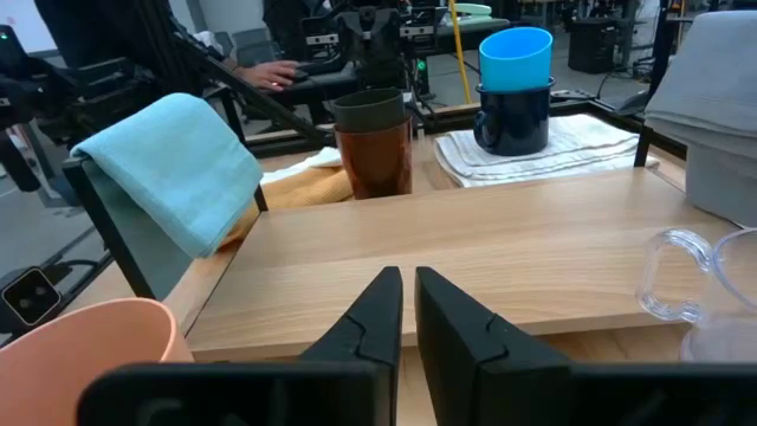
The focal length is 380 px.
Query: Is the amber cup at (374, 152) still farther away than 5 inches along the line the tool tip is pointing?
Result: yes
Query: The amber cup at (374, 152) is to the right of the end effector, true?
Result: no
